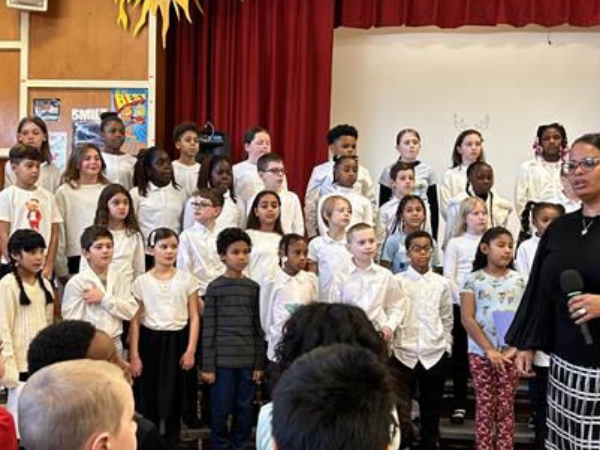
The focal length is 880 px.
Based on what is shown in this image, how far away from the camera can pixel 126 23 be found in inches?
272

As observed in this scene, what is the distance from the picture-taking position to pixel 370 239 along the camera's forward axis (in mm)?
4640

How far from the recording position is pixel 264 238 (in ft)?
16.1

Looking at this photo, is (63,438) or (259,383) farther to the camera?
(259,383)

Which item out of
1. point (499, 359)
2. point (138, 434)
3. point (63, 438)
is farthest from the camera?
point (499, 359)

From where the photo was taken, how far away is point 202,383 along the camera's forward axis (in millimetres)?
4929

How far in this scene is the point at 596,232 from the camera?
2.85 meters

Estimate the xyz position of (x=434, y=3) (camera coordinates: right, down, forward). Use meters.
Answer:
(1.09, -1.79, 7.20)

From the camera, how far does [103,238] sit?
14.4ft

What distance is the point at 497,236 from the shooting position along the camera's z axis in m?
4.60

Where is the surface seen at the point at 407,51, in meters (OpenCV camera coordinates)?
(0.91, -1.46, 7.50)

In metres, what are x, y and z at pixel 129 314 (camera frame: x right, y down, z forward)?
(-0.87, 0.46, 4.44)

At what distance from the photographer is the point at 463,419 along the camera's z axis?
505 centimetres

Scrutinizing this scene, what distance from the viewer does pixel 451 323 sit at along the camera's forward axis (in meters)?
4.82

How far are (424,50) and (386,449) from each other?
660cm

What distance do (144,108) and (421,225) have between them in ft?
8.66

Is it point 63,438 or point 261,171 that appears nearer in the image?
point 63,438

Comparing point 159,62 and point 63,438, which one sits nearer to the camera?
point 63,438

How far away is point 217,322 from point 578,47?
4.37 m

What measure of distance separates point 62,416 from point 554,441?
206cm

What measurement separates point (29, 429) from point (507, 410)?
3510 mm

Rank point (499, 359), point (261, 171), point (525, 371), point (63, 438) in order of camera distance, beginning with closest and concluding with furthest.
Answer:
point (63, 438)
point (525, 371)
point (499, 359)
point (261, 171)

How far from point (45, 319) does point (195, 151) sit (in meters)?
1.88
